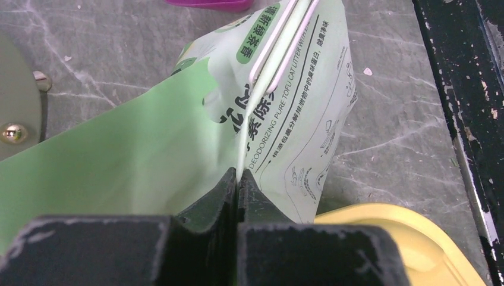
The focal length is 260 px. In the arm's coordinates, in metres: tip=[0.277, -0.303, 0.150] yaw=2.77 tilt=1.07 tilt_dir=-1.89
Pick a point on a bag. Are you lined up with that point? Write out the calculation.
Bag: at (142, 159)
Spot straight below the gripper: (258, 183)
Error right in the picture ≈ -0.047 m
Error up in the picture ≈ 0.006 m
Picture right, in the arm's axes = (cos(yaw), sin(yaw)) = (cos(2.77), sin(2.77)) = (-0.932, 0.363)
Picture up, in the arm's axes = (-sin(yaw), cos(yaw)) = (-0.363, -0.932)
Move = error right × picture right + error up × picture up = -0.047 × (-0.932, 0.363) + 0.006 × (-0.363, -0.932) = (0.042, -0.023) m
Goal = tip + move = (0.277, -0.303) + (0.042, -0.023) = (0.319, -0.326) m
Length of the move = √(0.042² + (-0.023)²) = 0.048 m
Lined up (within 0.02 m)? 0.048 ≥ 0.02, so no
